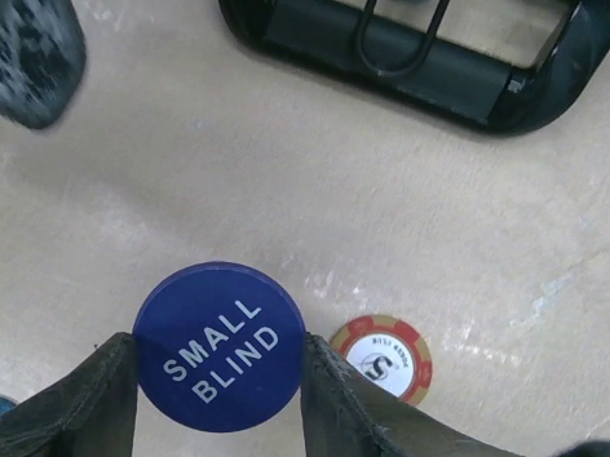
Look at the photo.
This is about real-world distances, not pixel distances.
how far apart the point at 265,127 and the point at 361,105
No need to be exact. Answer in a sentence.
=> Taking depth into account, the point at 265,127 and the point at 361,105 are 0.04 meters apart.
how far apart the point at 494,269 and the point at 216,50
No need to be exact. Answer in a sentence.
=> Taking depth into account, the point at 494,269 and the point at 216,50 are 0.14 meters apart.
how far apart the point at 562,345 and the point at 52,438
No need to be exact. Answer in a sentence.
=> Taking depth into account, the point at 562,345 and the point at 52,438 are 0.20 meters apart.
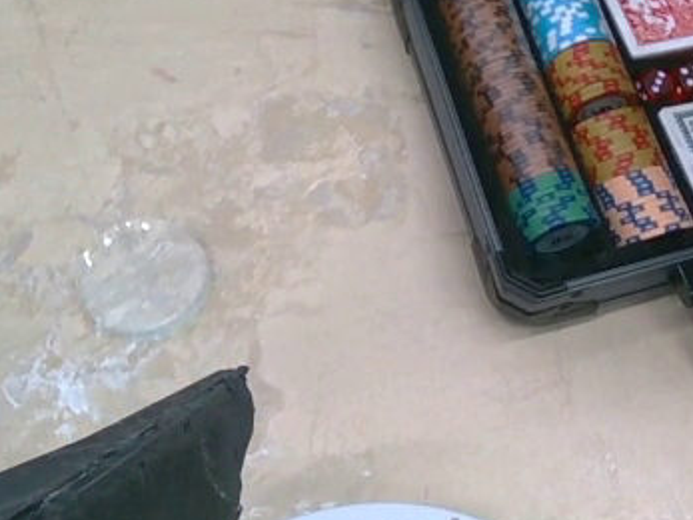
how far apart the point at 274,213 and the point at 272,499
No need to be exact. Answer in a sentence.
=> Taking depth into account, the point at 274,213 and the point at 272,499 are 0.14 meters apart.
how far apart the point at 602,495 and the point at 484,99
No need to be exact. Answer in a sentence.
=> Taking depth into account, the point at 602,495 and the point at 484,99 are 0.20 meters apart.
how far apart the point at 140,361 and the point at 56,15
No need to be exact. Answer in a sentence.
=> Taking depth into account, the point at 140,361 and the point at 56,15 are 0.20 meters apart.
